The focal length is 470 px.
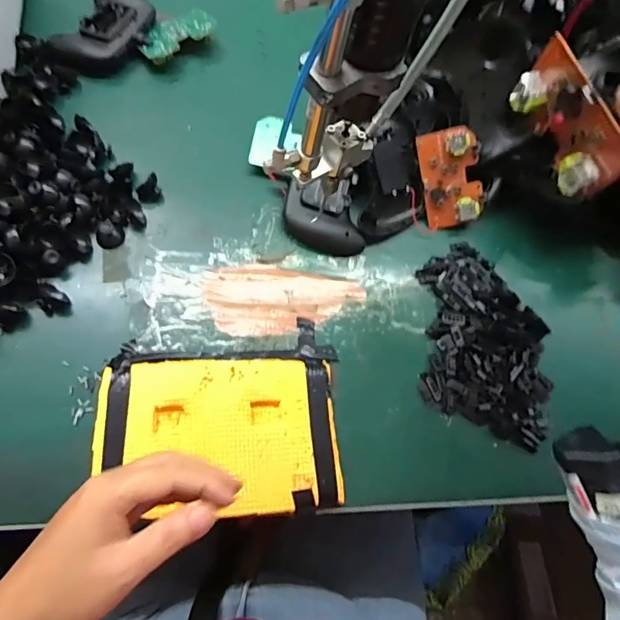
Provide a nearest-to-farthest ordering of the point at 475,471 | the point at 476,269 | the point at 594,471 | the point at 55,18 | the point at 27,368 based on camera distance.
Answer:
the point at 594,471 < the point at 27,368 < the point at 475,471 < the point at 476,269 < the point at 55,18

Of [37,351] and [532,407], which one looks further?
[532,407]

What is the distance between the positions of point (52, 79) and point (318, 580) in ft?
2.111

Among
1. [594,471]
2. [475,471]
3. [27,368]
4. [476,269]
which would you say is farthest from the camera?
[476,269]

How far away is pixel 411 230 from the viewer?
1.611 feet

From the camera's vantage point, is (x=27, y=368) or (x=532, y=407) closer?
(x=27, y=368)

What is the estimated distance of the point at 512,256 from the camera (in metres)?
0.510

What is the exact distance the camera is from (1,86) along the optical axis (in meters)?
0.438

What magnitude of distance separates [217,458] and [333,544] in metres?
0.272

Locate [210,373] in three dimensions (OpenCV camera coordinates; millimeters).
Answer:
(-86, 54, 393)

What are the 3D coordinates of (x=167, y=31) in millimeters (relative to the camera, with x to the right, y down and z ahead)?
(-165, -324, 515)

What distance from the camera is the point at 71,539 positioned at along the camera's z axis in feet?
0.765

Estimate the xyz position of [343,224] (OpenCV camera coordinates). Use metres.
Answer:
(0.031, -0.084, 0.458)

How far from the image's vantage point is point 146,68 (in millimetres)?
512

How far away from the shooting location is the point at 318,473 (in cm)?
38.1

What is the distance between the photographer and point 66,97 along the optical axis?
48.5 centimetres

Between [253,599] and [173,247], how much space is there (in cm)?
33.4

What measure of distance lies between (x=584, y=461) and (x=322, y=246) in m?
0.271

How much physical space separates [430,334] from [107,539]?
32.2cm

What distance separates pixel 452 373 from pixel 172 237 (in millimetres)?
296

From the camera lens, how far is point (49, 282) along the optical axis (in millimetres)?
411

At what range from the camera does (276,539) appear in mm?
556
